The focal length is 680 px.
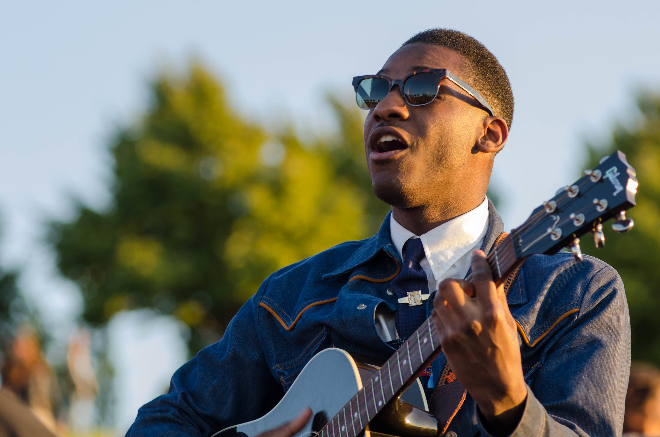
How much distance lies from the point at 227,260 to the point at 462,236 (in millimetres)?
18194

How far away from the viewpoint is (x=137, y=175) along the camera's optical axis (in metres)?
21.4

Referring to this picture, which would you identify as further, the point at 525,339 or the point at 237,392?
the point at 237,392

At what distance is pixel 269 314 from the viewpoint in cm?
290

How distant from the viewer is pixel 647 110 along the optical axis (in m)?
23.1

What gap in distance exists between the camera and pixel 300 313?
2.76 meters

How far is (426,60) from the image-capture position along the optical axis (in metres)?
2.76

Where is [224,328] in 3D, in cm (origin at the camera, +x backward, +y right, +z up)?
(-2248, -348, -363)

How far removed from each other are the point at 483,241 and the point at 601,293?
0.51 metres

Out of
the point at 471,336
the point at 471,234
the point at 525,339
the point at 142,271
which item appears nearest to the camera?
the point at 471,336

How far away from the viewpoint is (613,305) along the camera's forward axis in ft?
7.28

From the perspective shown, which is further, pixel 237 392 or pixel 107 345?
pixel 107 345

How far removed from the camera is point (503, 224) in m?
2.75

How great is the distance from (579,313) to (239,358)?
140cm

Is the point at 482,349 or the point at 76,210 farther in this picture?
the point at 76,210

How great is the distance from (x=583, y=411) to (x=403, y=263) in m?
0.92

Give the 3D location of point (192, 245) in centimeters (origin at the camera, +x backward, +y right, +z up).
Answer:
(-2158, -437, -84)

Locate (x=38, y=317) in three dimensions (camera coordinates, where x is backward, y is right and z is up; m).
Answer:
(-22.11, -9.48, -3.22)

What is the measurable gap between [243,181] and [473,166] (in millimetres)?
19251

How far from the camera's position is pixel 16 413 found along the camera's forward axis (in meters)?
4.16

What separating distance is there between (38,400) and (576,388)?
249 inches

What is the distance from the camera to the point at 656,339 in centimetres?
1989

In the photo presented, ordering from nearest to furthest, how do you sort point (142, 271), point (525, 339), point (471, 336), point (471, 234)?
point (471, 336) < point (525, 339) < point (471, 234) < point (142, 271)
